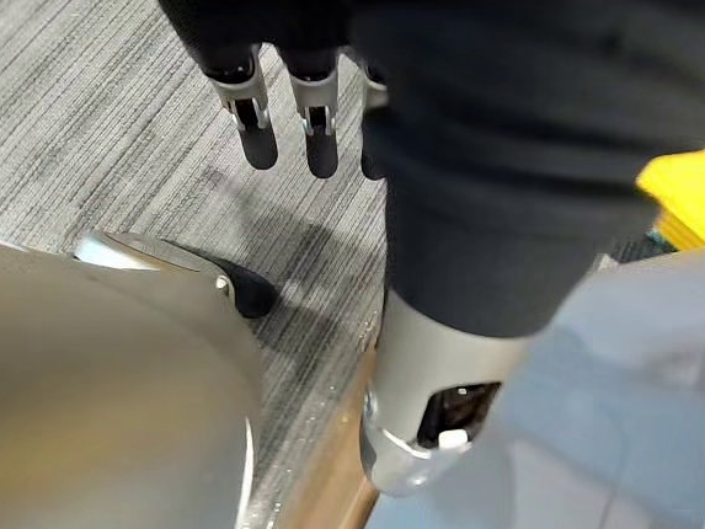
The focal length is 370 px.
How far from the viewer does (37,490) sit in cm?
9.4

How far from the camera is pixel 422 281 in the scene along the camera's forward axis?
79mm

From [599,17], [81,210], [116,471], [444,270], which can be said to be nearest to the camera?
[599,17]

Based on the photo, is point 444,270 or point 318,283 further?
point 318,283

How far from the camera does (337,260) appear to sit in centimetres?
55.0

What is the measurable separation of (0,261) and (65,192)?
487mm

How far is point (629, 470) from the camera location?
18.7 cm

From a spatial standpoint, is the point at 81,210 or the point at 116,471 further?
the point at 81,210

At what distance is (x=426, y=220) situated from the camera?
0.228 feet

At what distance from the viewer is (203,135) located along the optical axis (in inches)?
21.78

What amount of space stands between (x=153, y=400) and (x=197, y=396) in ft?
0.066

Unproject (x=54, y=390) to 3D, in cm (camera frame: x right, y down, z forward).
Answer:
(-8.2, 3.5, 10.6)

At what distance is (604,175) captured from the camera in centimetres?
5.5

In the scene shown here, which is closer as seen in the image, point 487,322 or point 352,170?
point 487,322

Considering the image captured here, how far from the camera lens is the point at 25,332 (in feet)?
0.360

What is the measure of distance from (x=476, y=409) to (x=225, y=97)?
140 millimetres

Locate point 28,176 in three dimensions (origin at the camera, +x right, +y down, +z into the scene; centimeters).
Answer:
(-43.1, -11.8, 51.4)

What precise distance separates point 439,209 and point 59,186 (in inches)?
24.30

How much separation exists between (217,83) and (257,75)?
1.5 centimetres

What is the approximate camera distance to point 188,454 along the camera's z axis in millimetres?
131

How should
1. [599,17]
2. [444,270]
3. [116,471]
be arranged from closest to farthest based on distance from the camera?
[599,17], [444,270], [116,471]

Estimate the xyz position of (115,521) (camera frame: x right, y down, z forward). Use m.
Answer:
(-0.066, 0.071, 0.106)

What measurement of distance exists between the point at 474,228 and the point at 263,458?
51.9cm
